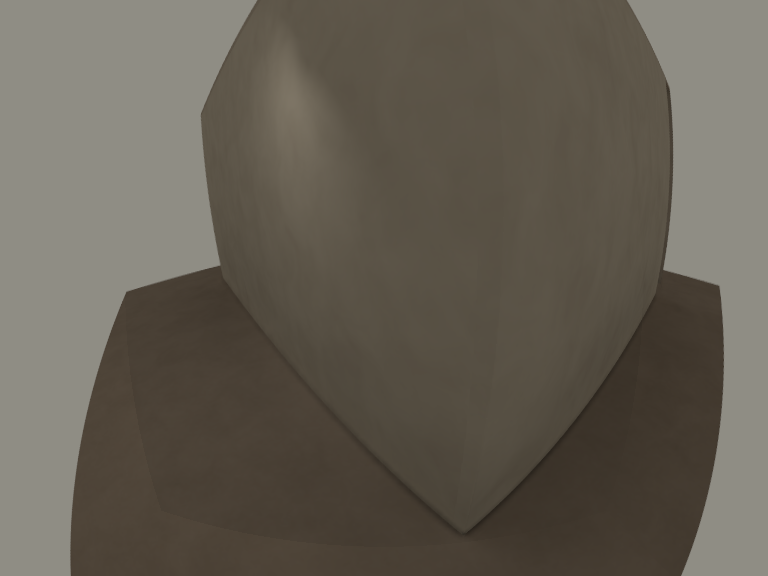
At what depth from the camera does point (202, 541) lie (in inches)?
40.70

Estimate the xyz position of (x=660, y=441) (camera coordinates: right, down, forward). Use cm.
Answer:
(161.2, 89.5, 129.1)

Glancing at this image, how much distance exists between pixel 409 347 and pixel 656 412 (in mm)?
1835

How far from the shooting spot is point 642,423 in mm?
1464

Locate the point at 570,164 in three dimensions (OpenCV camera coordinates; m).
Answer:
(0.547, -0.362, 0.813)

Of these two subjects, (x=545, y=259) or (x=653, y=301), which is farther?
(x=653, y=301)

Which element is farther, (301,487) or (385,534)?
(301,487)

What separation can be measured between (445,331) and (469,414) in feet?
0.871

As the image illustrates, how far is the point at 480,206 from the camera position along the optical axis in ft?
2.281

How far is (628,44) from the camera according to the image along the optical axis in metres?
1.147

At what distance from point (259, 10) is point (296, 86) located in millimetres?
922

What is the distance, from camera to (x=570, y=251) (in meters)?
0.925

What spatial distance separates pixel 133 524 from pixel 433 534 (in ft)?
4.918

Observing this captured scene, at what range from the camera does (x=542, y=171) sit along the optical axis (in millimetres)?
718

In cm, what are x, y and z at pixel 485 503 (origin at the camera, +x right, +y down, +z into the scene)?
(41.6, 88.4, 110.7)

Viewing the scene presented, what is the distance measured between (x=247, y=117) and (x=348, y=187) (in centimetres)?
144.8

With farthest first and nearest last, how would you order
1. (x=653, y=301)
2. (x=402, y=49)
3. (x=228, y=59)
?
1. (x=653, y=301)
2. (x=228, y=59)
3. (x=402, y=49)

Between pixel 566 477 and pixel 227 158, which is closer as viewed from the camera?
pixel 566 477

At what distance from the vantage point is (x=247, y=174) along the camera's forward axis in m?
2.221

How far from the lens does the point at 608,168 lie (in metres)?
1.049

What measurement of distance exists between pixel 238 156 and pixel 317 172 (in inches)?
60.33

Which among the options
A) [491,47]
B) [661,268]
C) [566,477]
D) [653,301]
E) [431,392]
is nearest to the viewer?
[491,47]

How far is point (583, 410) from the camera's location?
5.590 feet
